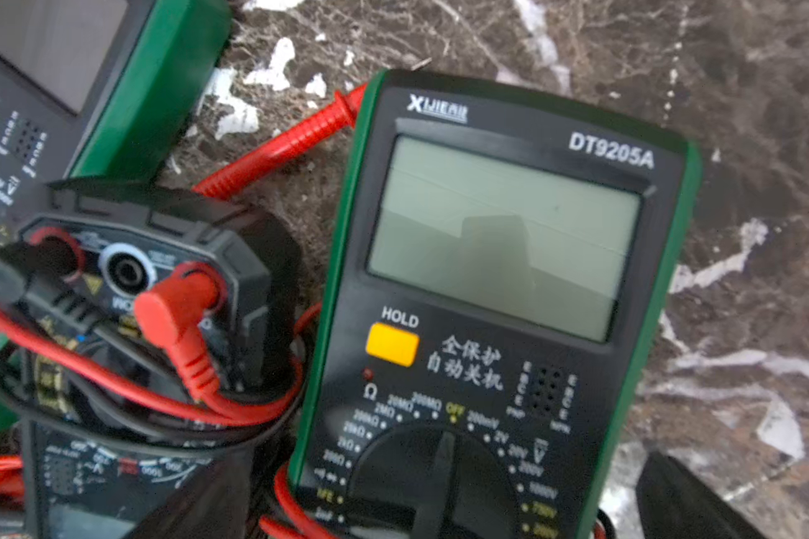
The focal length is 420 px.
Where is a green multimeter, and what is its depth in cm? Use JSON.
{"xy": [516, 199], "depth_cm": 9.3}
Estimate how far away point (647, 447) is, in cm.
12.9
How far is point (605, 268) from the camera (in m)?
0.091
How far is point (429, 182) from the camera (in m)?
0.095
